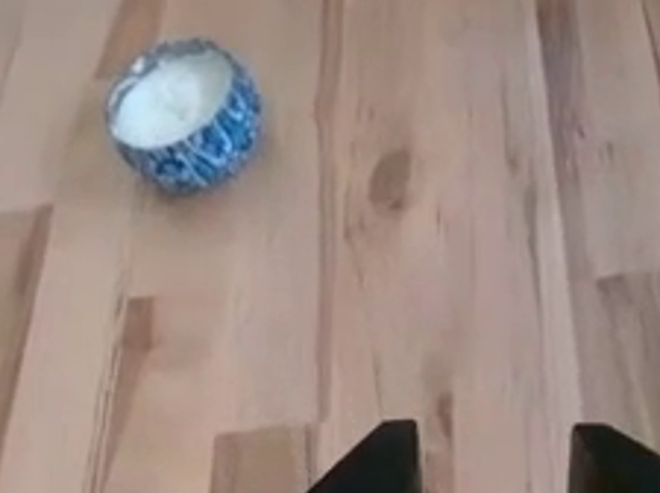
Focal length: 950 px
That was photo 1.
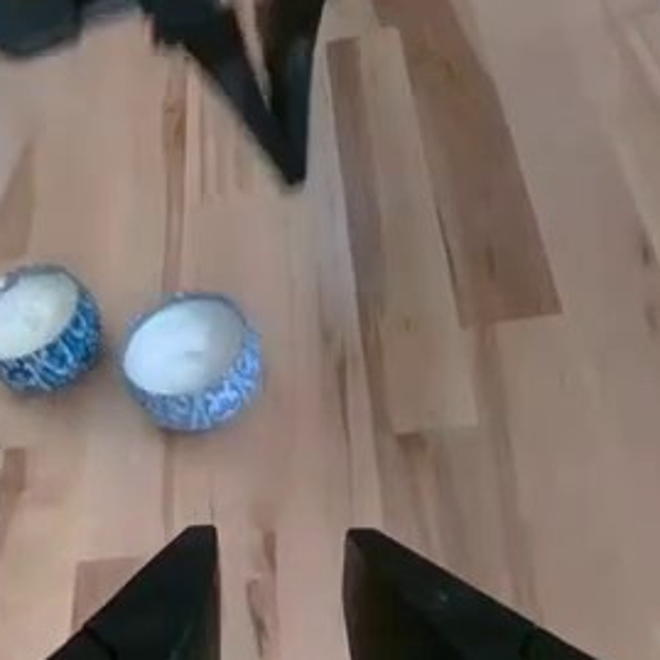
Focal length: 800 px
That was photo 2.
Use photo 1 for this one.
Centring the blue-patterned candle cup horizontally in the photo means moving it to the right.
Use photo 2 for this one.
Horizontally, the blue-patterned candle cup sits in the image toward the left.
